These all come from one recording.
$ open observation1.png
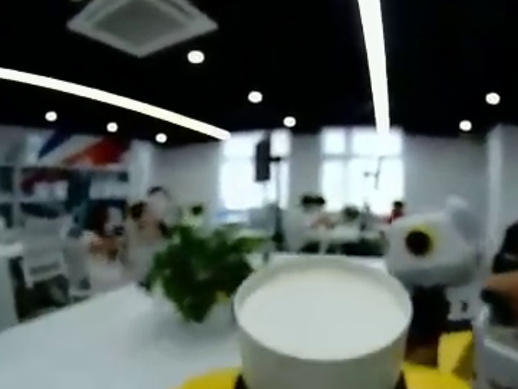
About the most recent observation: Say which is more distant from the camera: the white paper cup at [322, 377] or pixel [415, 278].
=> pixel [415, 278]
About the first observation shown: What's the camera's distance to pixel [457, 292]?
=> roughly 20.3 centimetres
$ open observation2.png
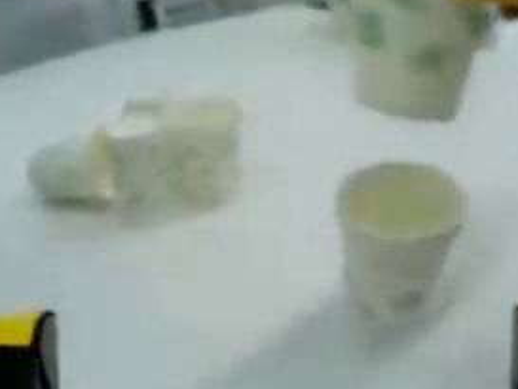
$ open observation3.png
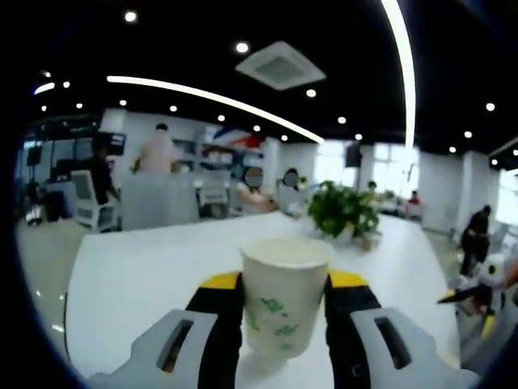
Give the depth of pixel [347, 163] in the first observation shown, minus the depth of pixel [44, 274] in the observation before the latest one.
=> 522.4 centimetres
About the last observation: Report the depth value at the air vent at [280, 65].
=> roughly 173.8 centimetres
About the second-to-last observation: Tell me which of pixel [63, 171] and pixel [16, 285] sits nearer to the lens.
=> pixel [16, 285]
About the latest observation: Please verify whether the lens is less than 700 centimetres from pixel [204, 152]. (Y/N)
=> Y
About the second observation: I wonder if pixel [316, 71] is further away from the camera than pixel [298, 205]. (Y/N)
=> Y
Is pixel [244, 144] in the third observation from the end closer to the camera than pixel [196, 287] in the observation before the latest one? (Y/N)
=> N
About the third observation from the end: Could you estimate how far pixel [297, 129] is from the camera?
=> roughly 592.6 centimetres
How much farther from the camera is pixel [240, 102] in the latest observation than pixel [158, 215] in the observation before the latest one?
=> 287.4 centimetres
